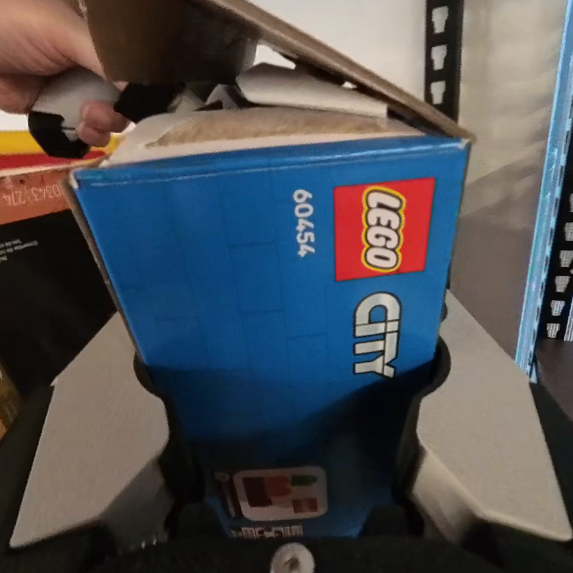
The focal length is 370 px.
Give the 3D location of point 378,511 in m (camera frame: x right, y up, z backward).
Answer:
(0.015, -0.037, -0.058)

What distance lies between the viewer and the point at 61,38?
194mm

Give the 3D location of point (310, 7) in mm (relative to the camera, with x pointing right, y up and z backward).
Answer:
(28, 301, -422)

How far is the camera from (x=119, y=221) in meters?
0.071

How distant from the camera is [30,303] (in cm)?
23.3

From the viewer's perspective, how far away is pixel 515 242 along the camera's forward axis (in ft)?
1.366

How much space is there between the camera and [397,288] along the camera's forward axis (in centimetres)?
8.0

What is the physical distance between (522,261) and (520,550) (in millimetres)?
444

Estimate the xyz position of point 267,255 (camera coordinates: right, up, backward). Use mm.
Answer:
(-4, 6, -75)

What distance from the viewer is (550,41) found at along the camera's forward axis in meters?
0.345

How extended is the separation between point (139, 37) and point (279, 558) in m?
0.123

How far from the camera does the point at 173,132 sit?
8.2cm

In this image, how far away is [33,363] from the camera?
0.236 m

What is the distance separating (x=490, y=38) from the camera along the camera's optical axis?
0.363 meters
